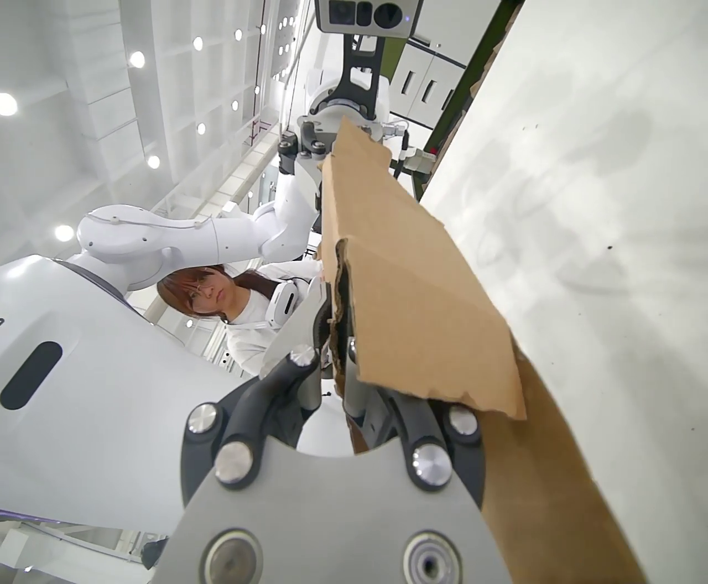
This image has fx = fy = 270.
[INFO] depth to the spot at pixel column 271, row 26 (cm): 535.9
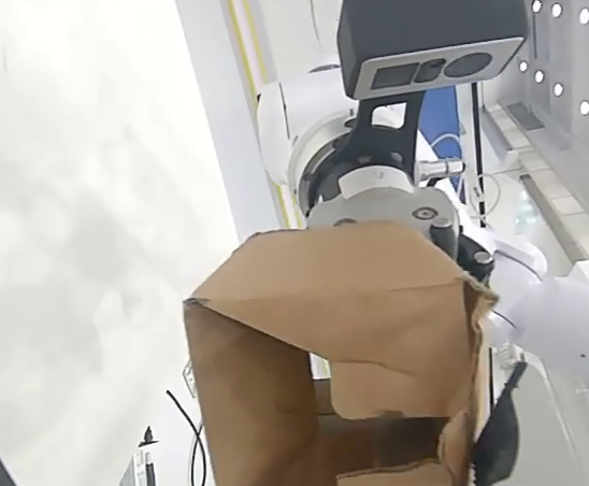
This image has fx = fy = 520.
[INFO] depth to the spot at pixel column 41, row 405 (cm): 30.9
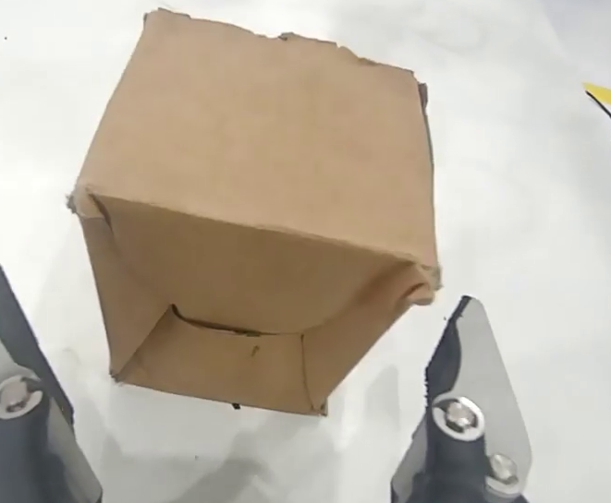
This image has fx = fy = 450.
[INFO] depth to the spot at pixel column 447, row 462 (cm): 7.5
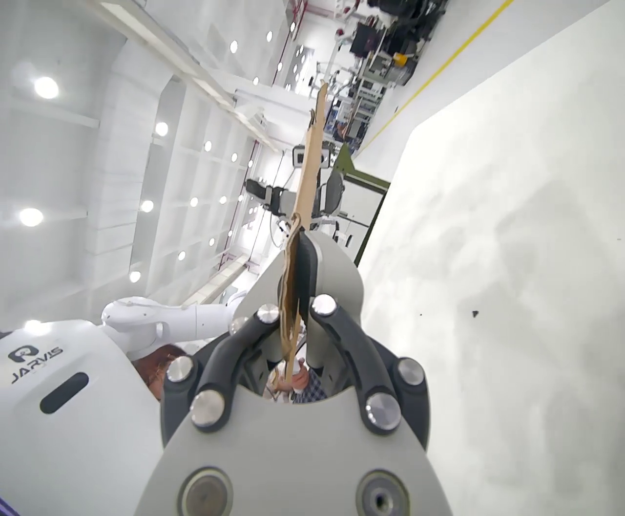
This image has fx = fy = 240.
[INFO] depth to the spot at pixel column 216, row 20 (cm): 404.8
